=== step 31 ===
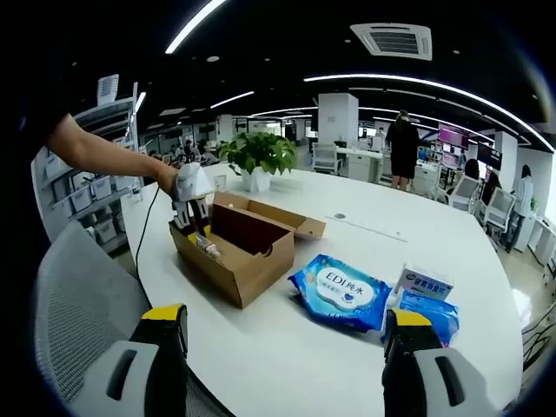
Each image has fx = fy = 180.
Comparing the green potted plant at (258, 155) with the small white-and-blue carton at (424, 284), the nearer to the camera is the small white-and-blue carton.
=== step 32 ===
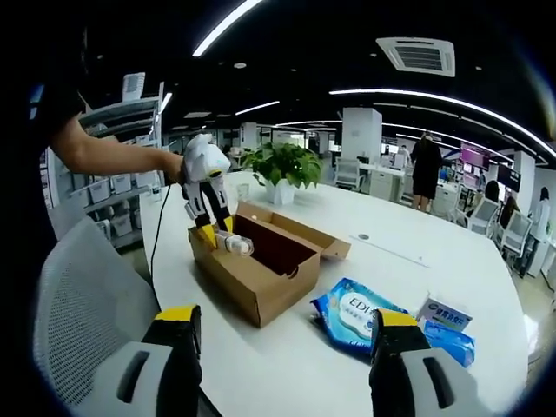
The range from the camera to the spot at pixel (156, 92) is 221 cm.
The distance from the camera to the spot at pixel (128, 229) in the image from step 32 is 183 cm.
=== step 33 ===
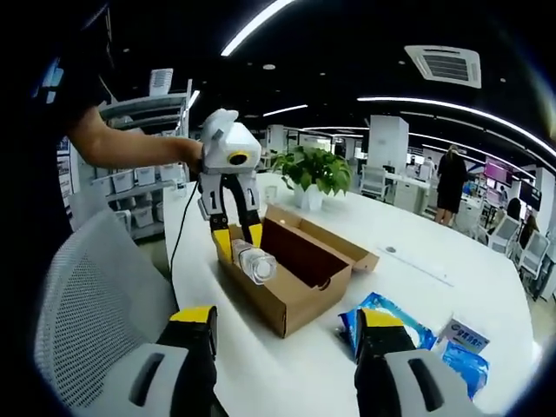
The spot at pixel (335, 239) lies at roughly 52 cm from the camera.
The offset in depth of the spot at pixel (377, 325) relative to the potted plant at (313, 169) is -68 cm.
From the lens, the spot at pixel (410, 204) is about 262 cm away.
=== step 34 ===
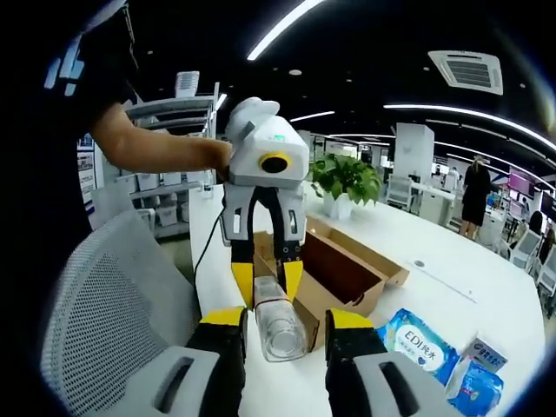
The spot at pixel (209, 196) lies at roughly 111 cm from the camera.
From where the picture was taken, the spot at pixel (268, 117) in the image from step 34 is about 15 cm away.
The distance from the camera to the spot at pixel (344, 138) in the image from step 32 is 517 cm.
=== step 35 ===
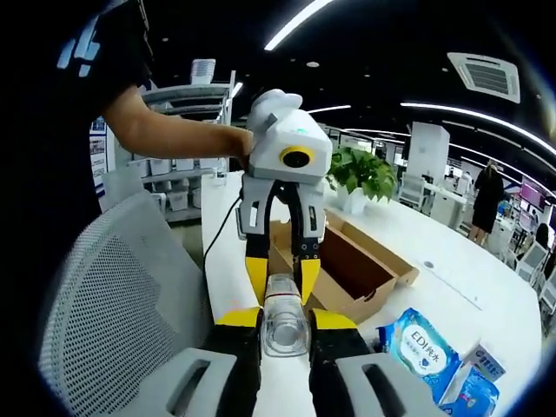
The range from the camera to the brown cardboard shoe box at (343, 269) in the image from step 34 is 36 cm.
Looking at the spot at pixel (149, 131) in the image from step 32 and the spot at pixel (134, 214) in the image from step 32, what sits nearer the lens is the spot at pixel (134, 214) in the image from step 32.
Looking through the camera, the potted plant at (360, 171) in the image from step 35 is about 70 cm away.
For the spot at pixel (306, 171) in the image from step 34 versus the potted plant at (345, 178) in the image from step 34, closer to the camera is the spot at pixel (306, 171) in the image from step 34.
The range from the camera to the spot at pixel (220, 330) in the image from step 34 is 7 cm.
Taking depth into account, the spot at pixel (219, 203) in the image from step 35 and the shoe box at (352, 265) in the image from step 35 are 66 cm apart.
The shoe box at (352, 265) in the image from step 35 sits 36 cm from the camera.
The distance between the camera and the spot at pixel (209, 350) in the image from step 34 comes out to 6 cm.
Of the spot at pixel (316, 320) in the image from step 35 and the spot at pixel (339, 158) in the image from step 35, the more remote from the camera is the spot at pixel (339, 158) in the image from step 35.
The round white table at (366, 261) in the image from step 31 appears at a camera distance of 40 cm.
